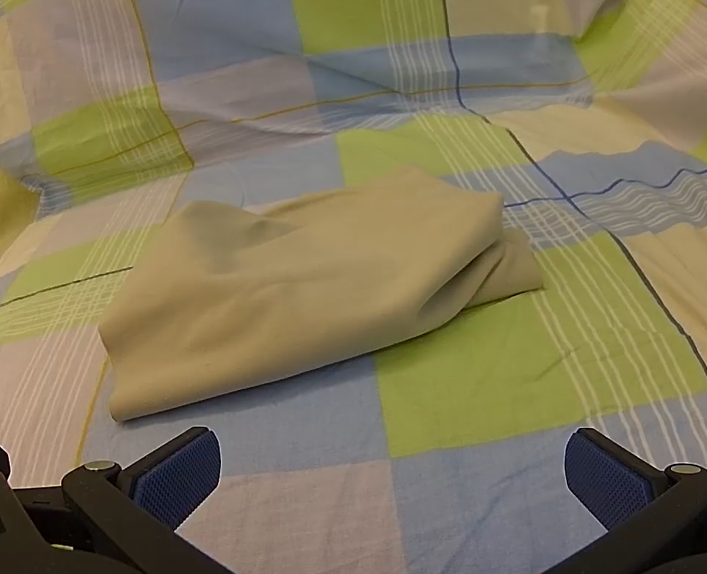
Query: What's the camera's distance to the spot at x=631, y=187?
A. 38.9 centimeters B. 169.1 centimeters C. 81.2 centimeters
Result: A
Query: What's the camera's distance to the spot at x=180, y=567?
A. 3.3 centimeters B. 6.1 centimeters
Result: B
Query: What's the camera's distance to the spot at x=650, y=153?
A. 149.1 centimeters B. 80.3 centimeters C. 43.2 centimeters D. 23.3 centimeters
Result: C
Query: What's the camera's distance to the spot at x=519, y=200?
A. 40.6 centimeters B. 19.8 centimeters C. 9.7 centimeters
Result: A
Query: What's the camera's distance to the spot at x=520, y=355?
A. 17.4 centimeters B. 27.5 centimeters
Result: B
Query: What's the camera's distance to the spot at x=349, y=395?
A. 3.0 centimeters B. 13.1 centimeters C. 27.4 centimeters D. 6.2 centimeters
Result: C
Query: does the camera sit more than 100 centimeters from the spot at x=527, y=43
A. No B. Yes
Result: A
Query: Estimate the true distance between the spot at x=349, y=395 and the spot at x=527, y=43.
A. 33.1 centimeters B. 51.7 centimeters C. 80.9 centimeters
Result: B
